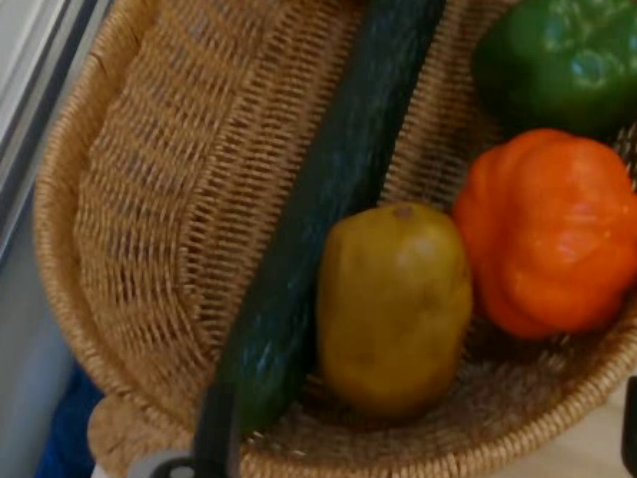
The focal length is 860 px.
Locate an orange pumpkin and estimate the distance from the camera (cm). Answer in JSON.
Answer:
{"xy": [554, 229], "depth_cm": 32.7}

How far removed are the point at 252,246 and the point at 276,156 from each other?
5.1cm

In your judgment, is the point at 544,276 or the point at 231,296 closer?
the point at 544,276

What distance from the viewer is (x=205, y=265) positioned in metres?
0.42

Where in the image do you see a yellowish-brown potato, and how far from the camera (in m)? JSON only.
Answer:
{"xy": [394, 306], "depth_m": 0.321}

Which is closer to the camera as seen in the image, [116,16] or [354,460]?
[354,460]

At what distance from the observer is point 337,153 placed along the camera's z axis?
381 mm

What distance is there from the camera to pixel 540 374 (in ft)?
1.19

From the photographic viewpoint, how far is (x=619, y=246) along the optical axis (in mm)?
328

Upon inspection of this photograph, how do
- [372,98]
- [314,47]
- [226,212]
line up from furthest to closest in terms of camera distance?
[314,47], [226,212], [372,98]

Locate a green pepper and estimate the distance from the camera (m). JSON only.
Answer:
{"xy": [574, 49], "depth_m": 0.356}

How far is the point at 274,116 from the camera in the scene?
1.474ft

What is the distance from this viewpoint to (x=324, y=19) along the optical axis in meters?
0.47

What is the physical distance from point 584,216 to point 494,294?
0.148 ft

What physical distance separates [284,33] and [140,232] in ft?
0.46

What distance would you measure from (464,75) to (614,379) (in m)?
0.20

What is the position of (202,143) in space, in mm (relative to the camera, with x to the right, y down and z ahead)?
(-59, -49, 442)

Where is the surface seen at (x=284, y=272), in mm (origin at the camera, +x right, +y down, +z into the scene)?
(-14, 14, 362)

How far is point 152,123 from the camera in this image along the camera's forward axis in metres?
0.43

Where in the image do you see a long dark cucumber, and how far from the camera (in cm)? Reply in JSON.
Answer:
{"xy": [358, 142], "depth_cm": 38.5}

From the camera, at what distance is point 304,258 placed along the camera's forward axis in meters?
0.36
